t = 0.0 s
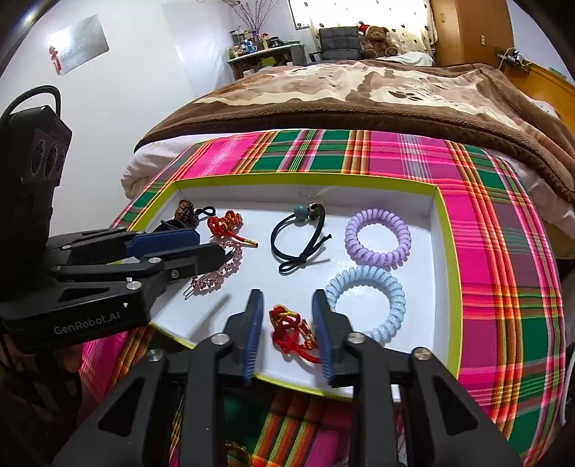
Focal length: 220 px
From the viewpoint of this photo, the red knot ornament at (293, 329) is 12.1 cm away.
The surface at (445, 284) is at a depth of 10.7 cm.
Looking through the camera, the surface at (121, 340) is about 14.7 cm away.
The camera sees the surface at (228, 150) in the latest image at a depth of 32.7 cm.
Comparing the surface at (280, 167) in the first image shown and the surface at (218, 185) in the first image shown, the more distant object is the surface at (280, 167) in the first image shown.
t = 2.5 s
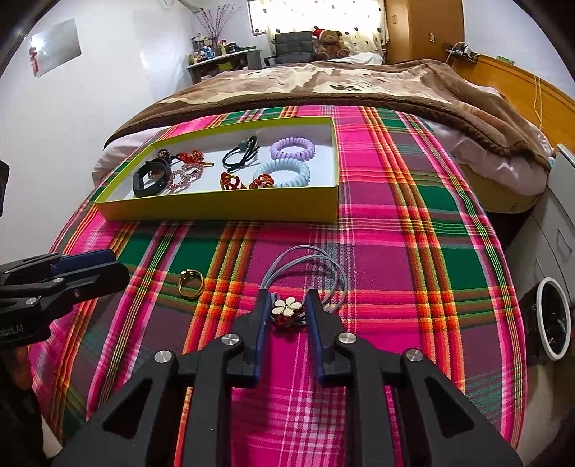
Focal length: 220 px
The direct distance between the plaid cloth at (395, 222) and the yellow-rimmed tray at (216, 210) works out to 14.4 cm.
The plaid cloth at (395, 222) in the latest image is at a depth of 15.9 cm.
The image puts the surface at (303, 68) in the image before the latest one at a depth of 124.4 cm.
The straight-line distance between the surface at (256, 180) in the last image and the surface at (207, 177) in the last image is 7.7 cm.
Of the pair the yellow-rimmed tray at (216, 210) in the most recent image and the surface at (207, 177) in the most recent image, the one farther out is the surface at (207, 177) in the most recent image.
